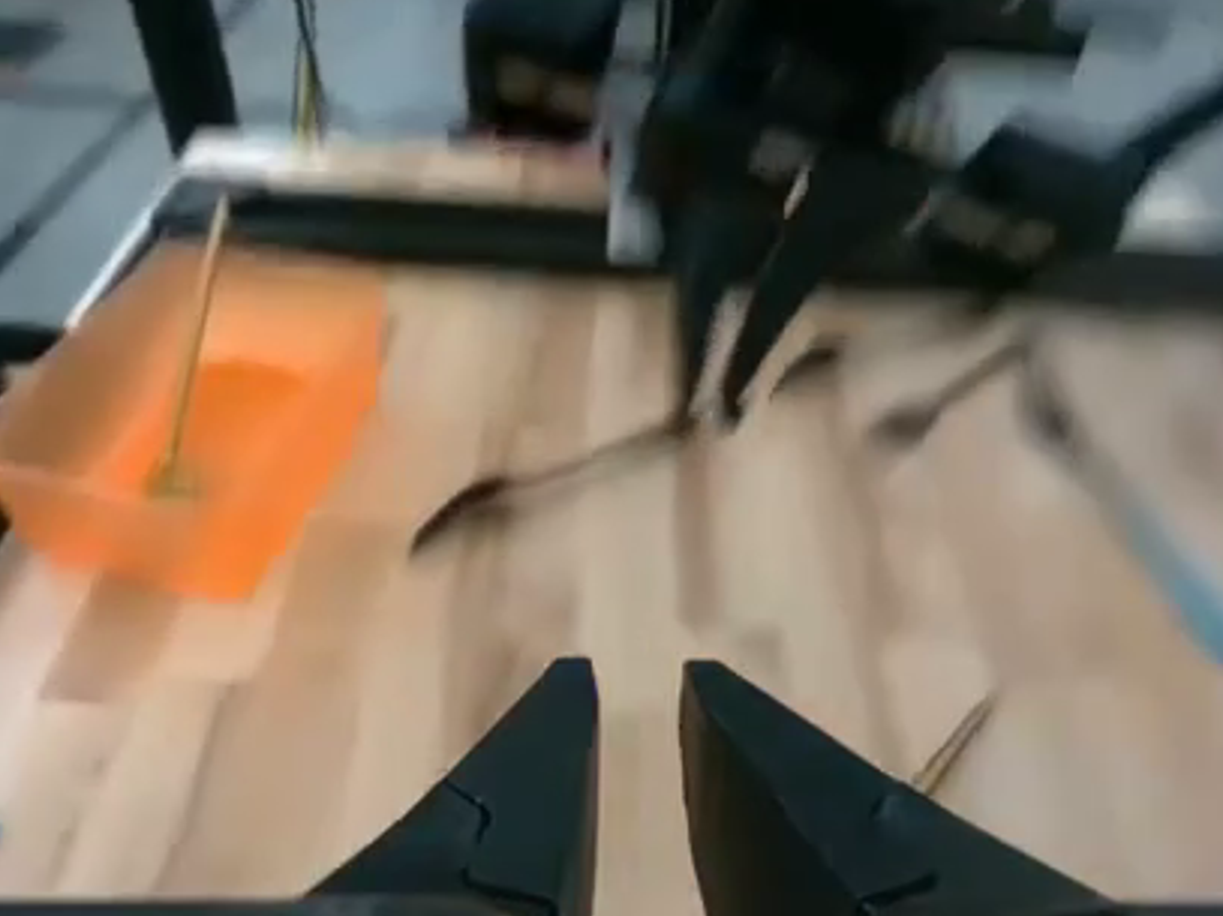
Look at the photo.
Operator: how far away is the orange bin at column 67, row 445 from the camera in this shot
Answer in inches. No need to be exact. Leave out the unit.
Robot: 18
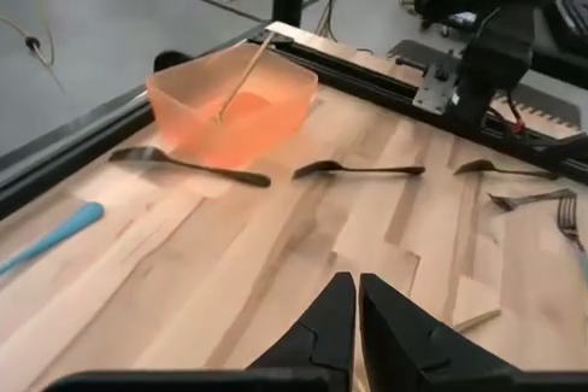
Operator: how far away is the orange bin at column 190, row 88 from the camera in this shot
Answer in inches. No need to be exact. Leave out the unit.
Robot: 19
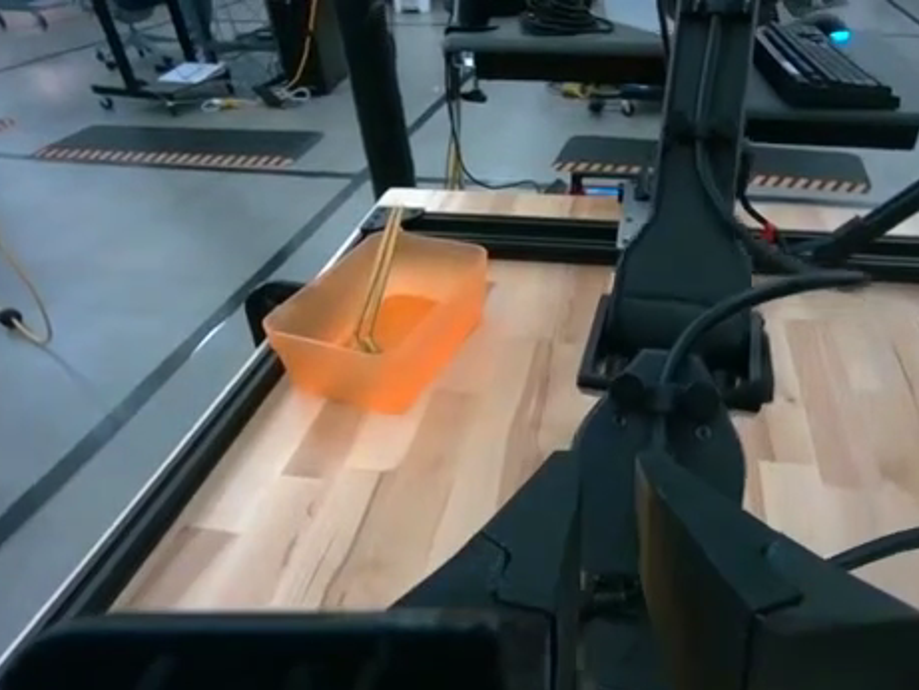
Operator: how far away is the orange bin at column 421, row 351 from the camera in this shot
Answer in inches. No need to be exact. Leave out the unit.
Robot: 21
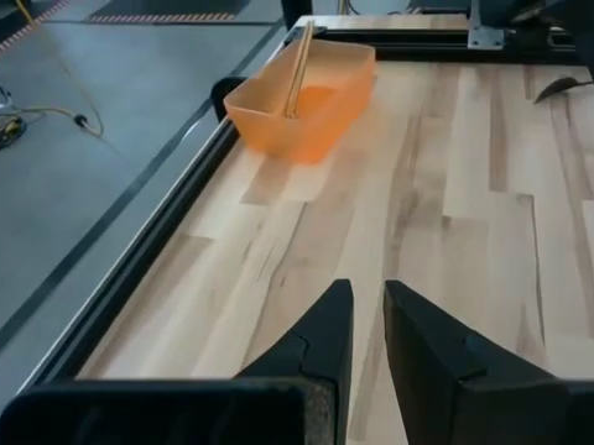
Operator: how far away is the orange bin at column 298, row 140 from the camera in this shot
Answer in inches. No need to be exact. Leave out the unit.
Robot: 18
